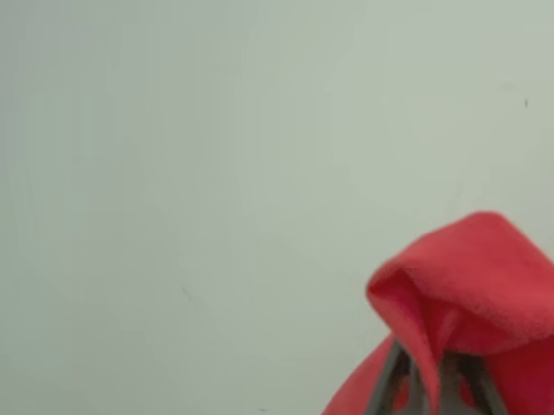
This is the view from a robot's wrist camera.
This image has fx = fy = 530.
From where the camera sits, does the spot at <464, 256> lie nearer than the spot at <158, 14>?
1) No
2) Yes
2
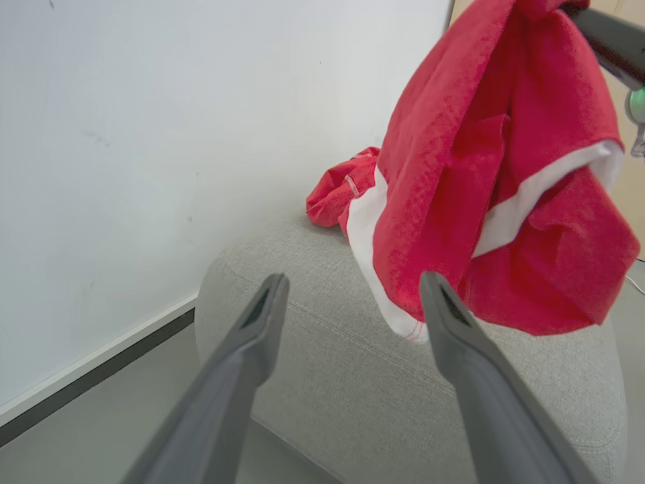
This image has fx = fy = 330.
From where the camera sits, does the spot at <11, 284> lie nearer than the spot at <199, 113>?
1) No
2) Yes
2
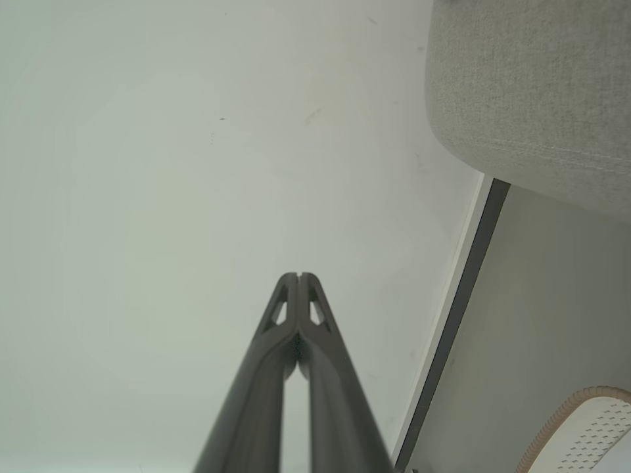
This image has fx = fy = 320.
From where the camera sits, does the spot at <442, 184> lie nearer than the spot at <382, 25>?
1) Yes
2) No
2
